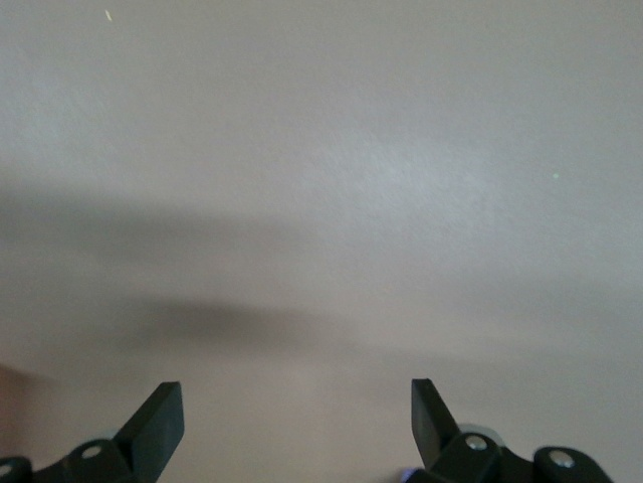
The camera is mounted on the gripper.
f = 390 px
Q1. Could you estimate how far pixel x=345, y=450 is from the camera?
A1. ~12.0 inches

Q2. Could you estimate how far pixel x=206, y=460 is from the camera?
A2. ~11.6 inches

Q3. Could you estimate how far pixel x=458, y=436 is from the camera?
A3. ~4.3 inches

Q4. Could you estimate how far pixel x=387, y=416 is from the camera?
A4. ~12.1 inches

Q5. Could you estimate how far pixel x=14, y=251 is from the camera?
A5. ~10.4 inches

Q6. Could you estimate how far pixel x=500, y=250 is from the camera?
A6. ~11.8 inches

